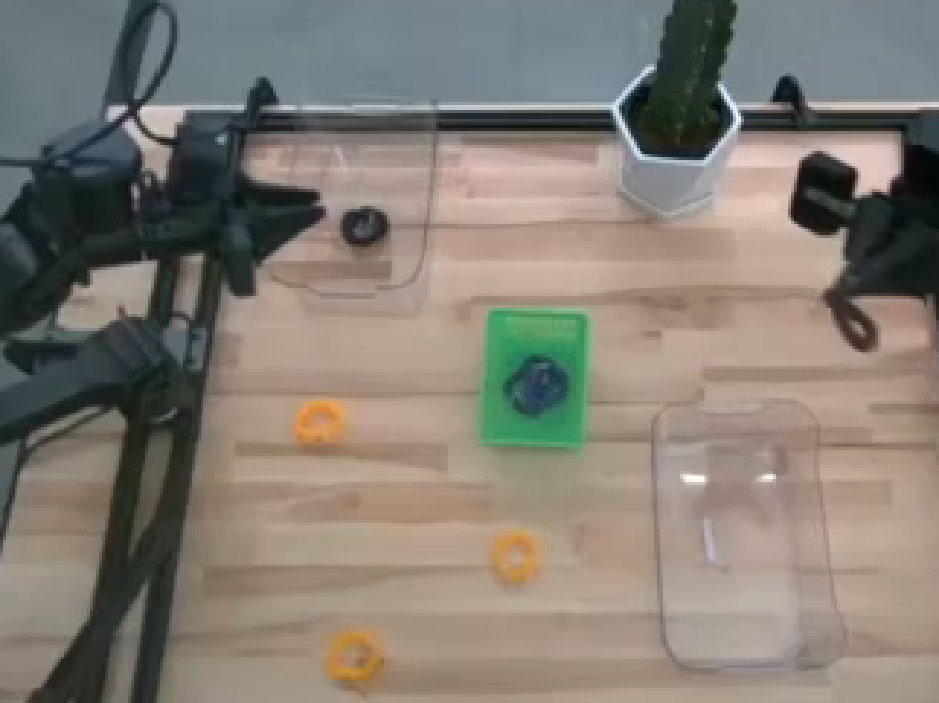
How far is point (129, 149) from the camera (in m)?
0.720
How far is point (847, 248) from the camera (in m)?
0.693
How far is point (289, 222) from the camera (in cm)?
84.0
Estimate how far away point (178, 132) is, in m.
0.802
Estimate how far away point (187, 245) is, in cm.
80.4
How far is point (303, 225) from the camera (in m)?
0.850
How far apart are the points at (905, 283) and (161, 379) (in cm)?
70.3
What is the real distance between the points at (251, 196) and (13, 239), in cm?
20.0
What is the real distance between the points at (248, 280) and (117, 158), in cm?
14.0
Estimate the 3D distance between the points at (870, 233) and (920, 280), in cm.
4.9
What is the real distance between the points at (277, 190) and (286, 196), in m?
0.010
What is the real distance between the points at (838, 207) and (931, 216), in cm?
6.6
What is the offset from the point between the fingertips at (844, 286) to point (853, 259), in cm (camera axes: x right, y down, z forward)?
0.9, -1.8, 0.9
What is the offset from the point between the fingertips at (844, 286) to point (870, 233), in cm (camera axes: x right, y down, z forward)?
2.6, -3.6, 2.5
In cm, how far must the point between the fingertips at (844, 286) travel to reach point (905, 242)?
5.7
